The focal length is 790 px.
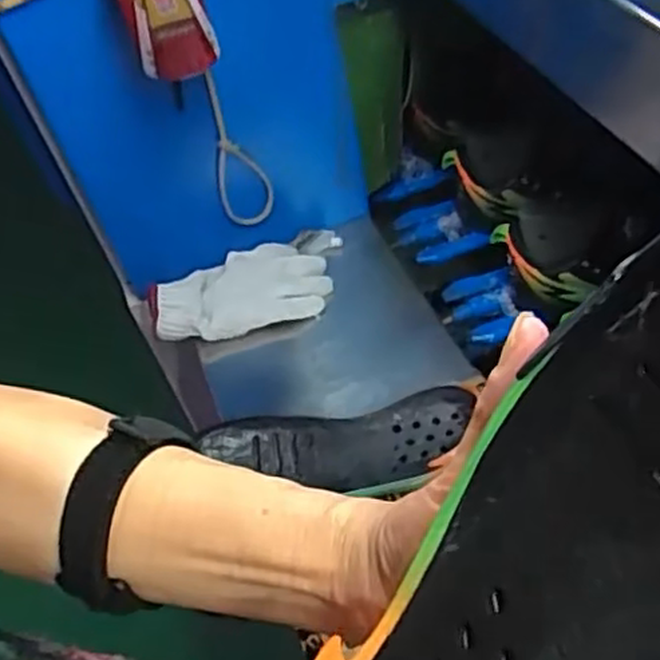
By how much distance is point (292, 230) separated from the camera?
35.98 inches

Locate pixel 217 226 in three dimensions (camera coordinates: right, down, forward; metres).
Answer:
(-0.119, -0.112, 0.887)

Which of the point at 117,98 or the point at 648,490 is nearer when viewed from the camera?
the point at 648,490

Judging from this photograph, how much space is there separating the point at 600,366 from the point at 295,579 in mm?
144

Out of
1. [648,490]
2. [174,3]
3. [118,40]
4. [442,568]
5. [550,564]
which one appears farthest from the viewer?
[118,40]

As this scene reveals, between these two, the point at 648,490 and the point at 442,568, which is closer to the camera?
the point at 648,490

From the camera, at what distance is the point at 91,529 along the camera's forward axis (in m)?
0.318

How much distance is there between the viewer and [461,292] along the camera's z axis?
0.861 metres

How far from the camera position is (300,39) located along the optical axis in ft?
2.696

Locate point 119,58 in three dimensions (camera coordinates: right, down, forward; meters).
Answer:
(-0.199, -0.262, 0.803)

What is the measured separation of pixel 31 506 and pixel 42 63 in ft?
1.971

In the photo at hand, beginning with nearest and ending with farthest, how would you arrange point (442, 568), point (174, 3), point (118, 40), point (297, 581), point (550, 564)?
point (550, 564)
point (442, 568)
point (297, 581)
point (174, 3)
point (118, 40)

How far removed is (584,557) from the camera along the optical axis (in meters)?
0.203

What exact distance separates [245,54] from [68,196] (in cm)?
24.1

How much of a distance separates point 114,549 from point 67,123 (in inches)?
24.54

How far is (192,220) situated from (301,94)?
180 millimetres

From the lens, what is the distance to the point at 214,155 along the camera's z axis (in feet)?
2.795

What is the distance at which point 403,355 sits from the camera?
31.21 inches

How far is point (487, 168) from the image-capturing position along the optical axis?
0.863 metres

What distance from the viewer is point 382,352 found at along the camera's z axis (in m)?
0.797

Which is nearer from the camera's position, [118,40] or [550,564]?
[550,564]

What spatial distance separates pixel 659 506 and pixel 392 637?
10.3 centimetres

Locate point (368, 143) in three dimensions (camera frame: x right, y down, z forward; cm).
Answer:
(5.0, -22.4, 96.2)
